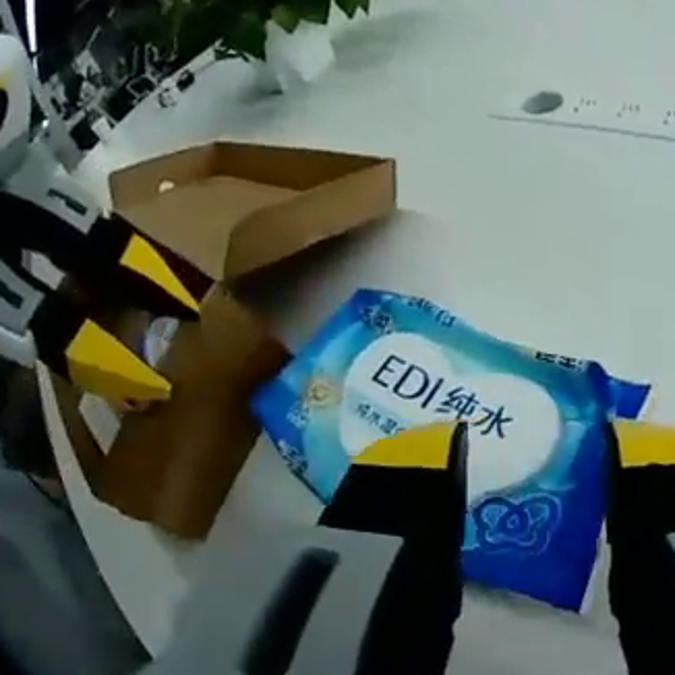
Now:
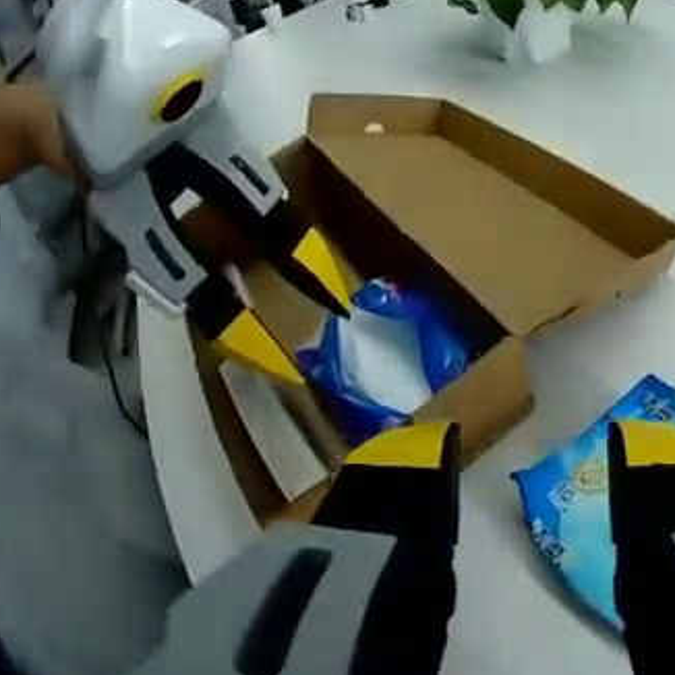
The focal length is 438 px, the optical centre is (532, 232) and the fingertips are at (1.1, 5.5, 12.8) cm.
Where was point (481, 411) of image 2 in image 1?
[228, 361]
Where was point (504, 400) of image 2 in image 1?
[243, 348]
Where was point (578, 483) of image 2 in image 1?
[311, 400]
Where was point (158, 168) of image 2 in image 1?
out of view
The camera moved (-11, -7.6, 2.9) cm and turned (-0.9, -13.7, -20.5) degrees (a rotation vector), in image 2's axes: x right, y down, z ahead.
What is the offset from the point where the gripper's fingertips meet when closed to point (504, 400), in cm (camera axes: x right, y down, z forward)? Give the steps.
Same point in image 1: (243, 348)
Lens distortion: significant, but it mostly cancels in the depth
Without the rotation = (243, 348) rotated by (0.9, 13.7, 20.5) degrees = (356, 249)
Disparity in y = 249 − 400 = -151 px
Pixels from centre = 249 − 232 = 17 px
Depth = (focal length × move down − pixels from centre × move ahead) ÷ disparity = (438 × (-7.6) − 17 × 2.9) ÷ (-151) = (-3328.8 − 49.3) ÷ (-151) = -3378.1 ÷ (-151) = 22.4 cm
Right of the camera ≈ -1.5 cm
Down from the camera ≈ 9.1 cm
Offset = (right, down, depth) − fingertips = (-1.5, 9.1, 22.4) − (1.1, 5.5, 12.8) = (-2.6, 3.6, 9.6) cm
Would closing now pinch that exact spot? no
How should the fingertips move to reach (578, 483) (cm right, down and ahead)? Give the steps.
Same point in image 1: (311, 400)
Lens distortion: too large to triangulate
Depth ≈ 18.6 cm
Right of the camera ≈ 2.3 cm
Down from the camera ≈ 12.2 cm
Offset = (right, down, depth) − fingertips = (2.3, 12.2, 18.6) − (1.1, 5.5, 12.8) = (1.2, 6.7, 5.8) cm
Would closing now pinch that exact spot? no
